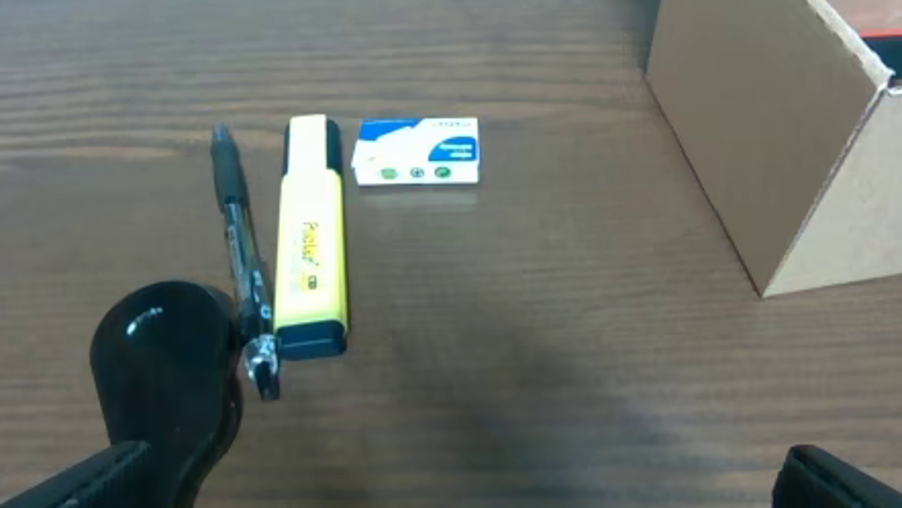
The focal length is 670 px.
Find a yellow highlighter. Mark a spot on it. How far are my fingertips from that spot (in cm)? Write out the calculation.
Where the fingertips would meet: pixel (456, 480), depth ≈ 9.5 cm
Yellow highlighter: pixel (309, 245), depth ≈ 24.9 cm
Ahead = object depth - fingertip depth = 24.9 - 9.5 = 15.4 cm
Right of the fingertips ≈ -5.7 cm
Down from the fingertips ≈ -3.4 cm
Straight-line distance = sqrt(ahead^2 + right^2 + down^2) = sqrt(15.4^2 + (-5.7)^2 + (-3.4)^2) = 16.8 cm
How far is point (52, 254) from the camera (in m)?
0.270
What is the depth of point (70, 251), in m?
0.271
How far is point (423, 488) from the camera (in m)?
0.208
